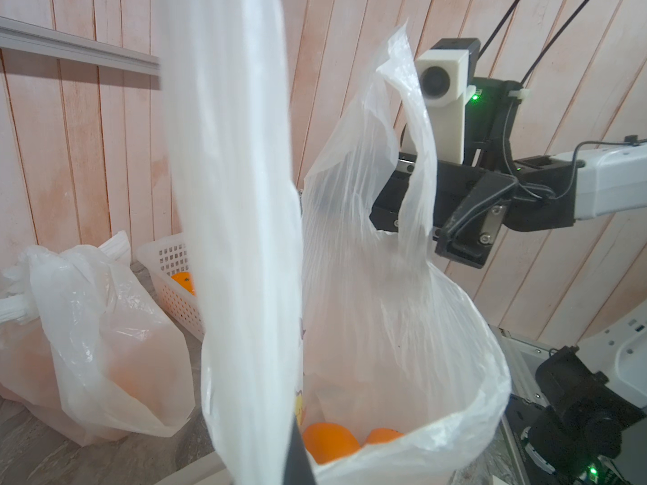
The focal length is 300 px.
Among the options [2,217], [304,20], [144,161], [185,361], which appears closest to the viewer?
[185,361]

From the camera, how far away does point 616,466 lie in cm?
50.1

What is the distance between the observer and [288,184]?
8.1 cm

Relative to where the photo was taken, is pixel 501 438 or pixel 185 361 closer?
pixel 185 361

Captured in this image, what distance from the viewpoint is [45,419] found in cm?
29.4

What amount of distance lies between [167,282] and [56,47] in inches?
12.80

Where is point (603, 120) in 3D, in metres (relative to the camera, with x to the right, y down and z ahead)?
(0.485, -0.203, 0.619)

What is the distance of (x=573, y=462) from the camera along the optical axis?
43.9 centimetres

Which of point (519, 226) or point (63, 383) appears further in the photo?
point (519, 226)

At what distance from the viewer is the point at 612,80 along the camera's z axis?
60.2 cm

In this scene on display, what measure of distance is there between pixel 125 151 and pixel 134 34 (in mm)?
191

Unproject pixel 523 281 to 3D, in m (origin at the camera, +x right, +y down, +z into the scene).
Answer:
(0.419, 0.078, 0.725)

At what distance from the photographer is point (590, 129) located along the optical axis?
24.65 inches

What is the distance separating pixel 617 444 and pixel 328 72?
69.9cm

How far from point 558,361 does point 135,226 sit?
2.454ft

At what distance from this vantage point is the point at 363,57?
25.27 inches

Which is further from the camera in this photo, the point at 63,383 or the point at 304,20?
the point at 304,20

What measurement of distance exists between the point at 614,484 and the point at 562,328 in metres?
0.329

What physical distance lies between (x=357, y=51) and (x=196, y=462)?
711 mm

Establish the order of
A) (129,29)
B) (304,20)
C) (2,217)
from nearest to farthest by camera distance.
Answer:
1. (2,217)
2. (129,29)
3. (304,20)

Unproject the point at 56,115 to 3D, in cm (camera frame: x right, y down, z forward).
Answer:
(-40.0, -17.9, 39.5)

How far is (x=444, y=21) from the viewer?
608 mm

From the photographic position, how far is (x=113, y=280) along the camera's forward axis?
27.7 centimetres
